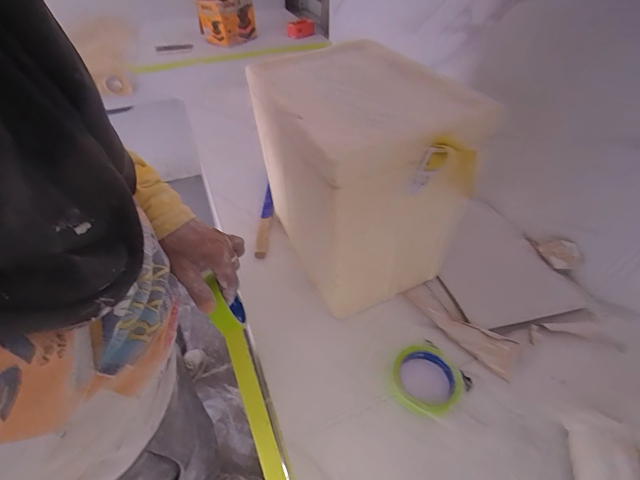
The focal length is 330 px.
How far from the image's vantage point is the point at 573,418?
0.447 m

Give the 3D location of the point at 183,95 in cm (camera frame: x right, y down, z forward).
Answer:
(-50.4, -53.5, 121.8)

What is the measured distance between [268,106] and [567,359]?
0.612 metres

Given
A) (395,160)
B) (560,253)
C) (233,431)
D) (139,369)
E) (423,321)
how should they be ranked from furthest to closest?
(233,431)
(560,253)
(423,321)
(395,160)
(139,369)

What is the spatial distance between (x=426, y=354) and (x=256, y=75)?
502mm

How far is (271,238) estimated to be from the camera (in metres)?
0.727

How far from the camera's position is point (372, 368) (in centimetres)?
52.7

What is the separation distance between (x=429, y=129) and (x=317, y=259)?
0.298 m

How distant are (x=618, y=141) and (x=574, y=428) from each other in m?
0.447

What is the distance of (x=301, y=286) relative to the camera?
0.636 meters

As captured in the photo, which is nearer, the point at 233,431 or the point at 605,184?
the point at 605,184

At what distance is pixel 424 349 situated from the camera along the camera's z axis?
0.524 m

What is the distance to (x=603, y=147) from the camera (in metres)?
0.557

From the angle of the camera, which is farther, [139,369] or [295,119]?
[295,119]

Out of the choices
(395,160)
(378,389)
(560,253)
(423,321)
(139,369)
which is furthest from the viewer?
(560,253)

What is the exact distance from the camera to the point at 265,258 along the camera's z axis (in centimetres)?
68.6

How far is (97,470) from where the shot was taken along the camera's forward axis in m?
0.349

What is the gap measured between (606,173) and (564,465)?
475mm

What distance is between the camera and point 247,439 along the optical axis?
3.733ft

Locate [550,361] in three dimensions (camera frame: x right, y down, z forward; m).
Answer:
(0.373, 0.197, 0.534)

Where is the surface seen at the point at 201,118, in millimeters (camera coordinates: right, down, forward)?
(-404, -413, 1124)

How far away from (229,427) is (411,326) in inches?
35.57

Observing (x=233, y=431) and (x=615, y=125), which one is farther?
(x=233, y=431)
